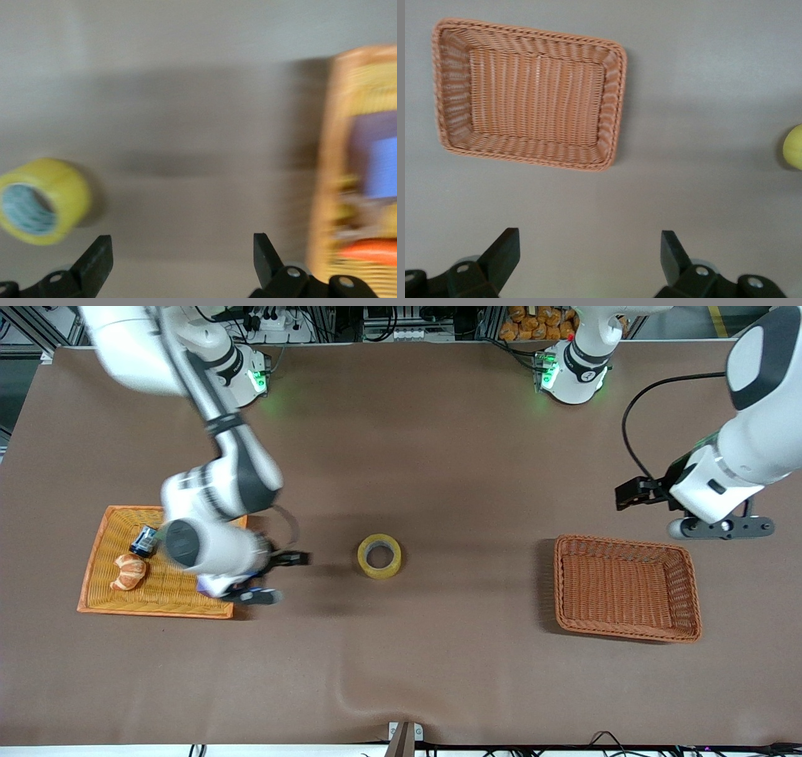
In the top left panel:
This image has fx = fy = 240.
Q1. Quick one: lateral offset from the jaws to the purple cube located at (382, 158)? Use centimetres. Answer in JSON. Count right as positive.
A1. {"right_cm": 17.0}

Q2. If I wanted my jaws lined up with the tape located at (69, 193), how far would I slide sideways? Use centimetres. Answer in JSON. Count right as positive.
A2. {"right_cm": -16.4}

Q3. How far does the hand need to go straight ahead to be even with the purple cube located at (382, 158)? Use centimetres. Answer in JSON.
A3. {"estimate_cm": 4.7}

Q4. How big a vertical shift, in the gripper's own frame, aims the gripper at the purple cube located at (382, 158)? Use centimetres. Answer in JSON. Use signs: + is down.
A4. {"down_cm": -4.7}

